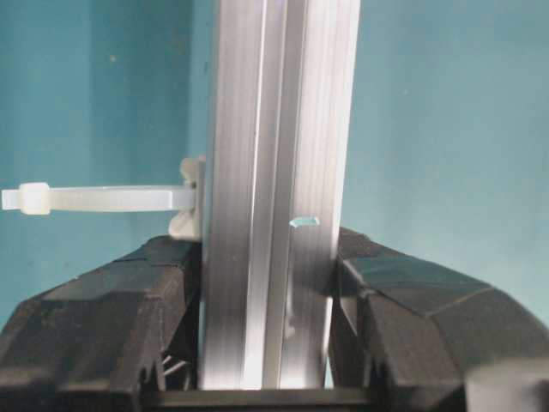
- Where along the depth axis is pixel <542, 166>, counting from the camera?
- Around 323 millimetres.
- I want the one farther from the camera, pixel <119, 24> or pixel <304, 95>.
- Pixel <119, 24>.
- Which lies at the greater depth: pixel <136, 143> or pixel <299, 198>?
- Pixel <136, 143>.
- What's the distance to pixel <484, 212> from the camera position?
- Around 328 millimetres.
- What depth would a depth sensor at the camera report for pixel <173, 133>?
- Around 315 millimetres.
